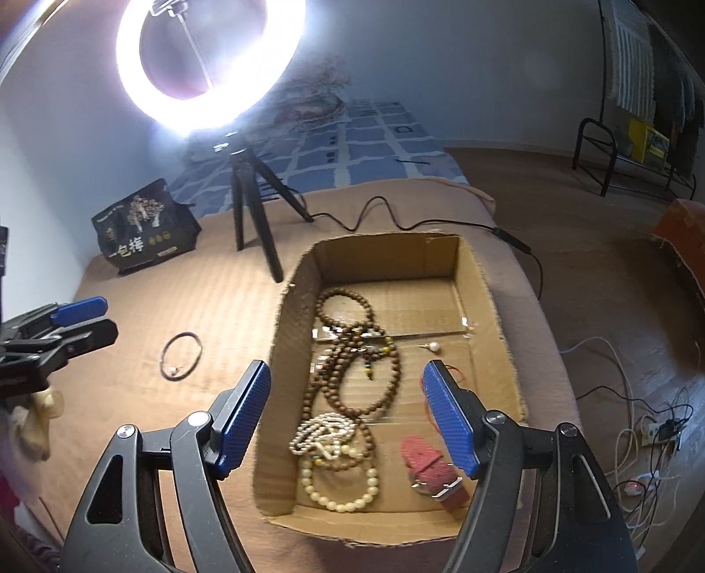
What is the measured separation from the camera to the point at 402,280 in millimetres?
302

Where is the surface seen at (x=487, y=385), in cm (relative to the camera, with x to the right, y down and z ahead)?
(11.5, 7.5, 19.1)

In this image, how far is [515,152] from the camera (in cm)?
126.3

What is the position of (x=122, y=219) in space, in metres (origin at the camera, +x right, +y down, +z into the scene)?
(-0.441, -0.144, 0.382)

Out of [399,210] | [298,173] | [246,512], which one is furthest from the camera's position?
[298,173]

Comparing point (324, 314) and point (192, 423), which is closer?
point (192, 423)

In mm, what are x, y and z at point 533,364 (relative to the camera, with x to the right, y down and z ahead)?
(190, 73, 221)

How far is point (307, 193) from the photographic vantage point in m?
0.50

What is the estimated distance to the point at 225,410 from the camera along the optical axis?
0.08 meters

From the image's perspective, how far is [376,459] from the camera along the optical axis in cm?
18.6

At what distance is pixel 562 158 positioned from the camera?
3.932ft

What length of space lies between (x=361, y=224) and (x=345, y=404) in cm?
26.8

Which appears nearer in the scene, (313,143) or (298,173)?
(298,173)

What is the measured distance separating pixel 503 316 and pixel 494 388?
0.12m

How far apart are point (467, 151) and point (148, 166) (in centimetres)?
158.7

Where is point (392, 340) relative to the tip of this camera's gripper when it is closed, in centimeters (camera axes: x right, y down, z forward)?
(4.3, 0.9, 12.6)

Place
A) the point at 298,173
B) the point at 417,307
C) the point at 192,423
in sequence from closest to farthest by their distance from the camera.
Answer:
the point at 192,423
the point at 417,307
the point at 298,173

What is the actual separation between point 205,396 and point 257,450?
13.5 centimetres

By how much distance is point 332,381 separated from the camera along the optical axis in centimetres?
23.4

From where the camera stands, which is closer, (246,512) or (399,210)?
(246,512)

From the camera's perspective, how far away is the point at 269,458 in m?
0.16

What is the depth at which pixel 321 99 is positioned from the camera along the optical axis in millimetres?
820

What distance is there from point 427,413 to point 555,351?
163mm

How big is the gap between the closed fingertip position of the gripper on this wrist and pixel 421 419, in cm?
11.7

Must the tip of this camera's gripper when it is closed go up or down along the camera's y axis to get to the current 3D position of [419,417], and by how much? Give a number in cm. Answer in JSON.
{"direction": "down", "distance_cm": 6.7}

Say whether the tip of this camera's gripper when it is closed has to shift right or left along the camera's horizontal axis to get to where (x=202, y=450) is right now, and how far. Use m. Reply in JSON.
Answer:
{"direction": "left", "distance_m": 0.044}

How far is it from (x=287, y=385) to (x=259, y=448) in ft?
0.20
